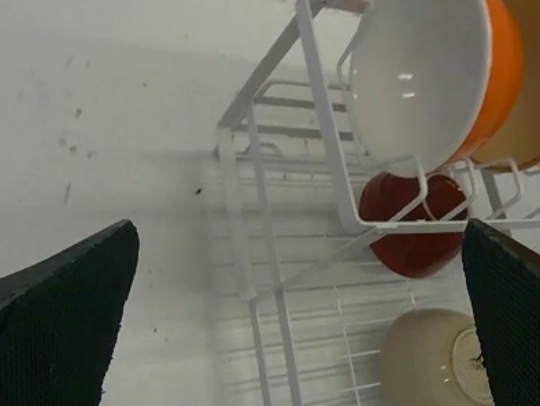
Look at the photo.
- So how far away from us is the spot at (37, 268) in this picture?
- 0.11 metres.
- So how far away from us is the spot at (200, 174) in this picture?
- 0.51 metres.
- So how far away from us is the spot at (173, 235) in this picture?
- 0.48 metres.
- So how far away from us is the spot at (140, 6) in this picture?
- 0.55 metres.
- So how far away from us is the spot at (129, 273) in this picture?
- 0.15 metres.
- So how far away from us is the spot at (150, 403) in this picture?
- 0.43 metres.
